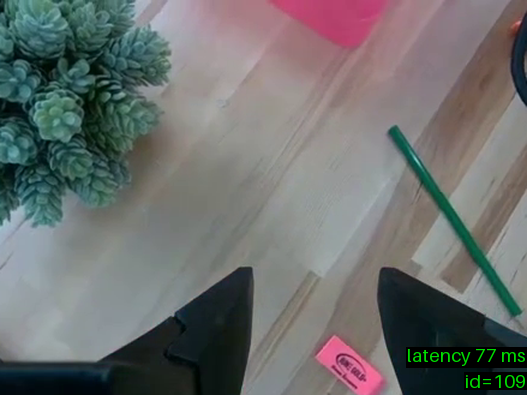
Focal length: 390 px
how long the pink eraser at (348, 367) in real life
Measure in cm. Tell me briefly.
Somewhere around 5.0 cm.
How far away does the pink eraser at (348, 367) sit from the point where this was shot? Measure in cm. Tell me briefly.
26.6 cm, roughly.
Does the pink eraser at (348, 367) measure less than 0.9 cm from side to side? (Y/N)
N
